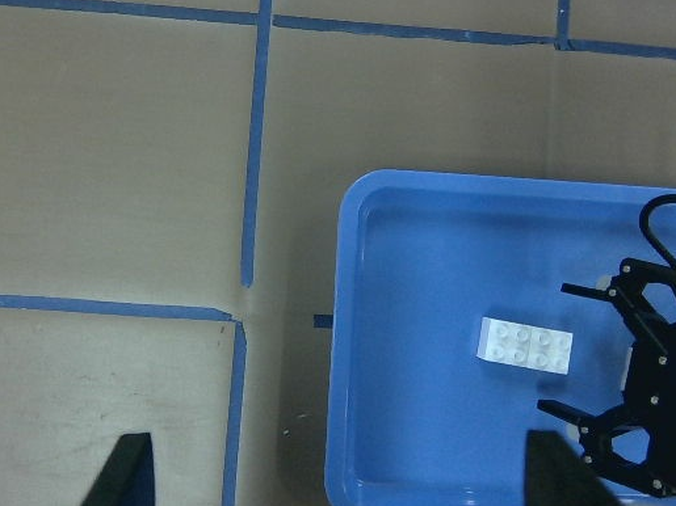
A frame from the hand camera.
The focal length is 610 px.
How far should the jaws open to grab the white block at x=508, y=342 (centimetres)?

3.1 cm

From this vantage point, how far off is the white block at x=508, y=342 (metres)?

0.466 m

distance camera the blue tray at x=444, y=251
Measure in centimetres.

48.7 cm

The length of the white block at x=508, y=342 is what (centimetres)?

7.0 cm

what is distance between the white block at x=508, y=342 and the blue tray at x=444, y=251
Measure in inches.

3.3 in

